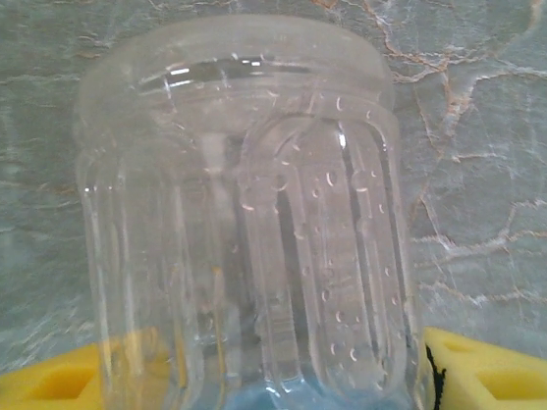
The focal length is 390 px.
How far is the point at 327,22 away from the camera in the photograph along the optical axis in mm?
160

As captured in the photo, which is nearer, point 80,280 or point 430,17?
point 80,280

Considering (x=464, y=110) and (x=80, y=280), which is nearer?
(x=80, y=280)

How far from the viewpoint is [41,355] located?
13.6 cm

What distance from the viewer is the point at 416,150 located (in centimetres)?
15.7

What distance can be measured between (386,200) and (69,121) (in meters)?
0.126

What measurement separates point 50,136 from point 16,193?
2.4cm

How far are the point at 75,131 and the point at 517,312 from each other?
7.34 inches

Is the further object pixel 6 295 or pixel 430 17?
pixel 430 17

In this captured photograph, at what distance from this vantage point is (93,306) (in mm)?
138

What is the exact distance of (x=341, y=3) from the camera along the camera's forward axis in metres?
0.162

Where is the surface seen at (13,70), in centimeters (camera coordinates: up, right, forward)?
(5.1, -9.9, 14.8)

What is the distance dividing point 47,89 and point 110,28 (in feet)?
0.111

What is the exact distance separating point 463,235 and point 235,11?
0.429 feet

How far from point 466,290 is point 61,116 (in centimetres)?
17.1

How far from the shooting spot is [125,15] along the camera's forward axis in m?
0.154

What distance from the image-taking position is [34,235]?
0.141m

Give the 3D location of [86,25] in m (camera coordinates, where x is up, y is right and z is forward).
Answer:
(0.071, -0.073, 0.152)

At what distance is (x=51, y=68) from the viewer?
0.488ft

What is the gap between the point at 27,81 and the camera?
147 millimetres

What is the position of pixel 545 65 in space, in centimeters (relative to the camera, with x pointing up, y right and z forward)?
(6.2, 12.1, 16.7)
